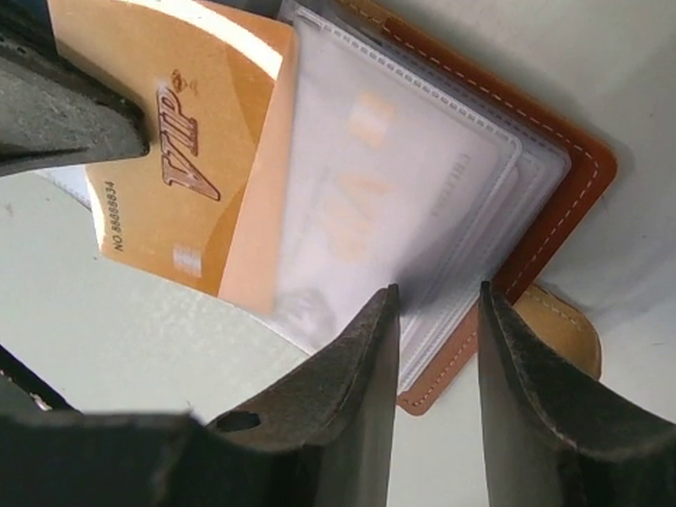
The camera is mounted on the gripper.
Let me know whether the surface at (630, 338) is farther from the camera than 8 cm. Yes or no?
Yes
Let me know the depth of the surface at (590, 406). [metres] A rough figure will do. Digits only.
0.07
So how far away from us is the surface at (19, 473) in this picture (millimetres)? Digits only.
35
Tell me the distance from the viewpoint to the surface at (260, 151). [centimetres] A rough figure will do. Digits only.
14
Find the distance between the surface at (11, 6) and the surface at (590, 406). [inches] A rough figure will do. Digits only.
6
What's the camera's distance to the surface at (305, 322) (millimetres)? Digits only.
172
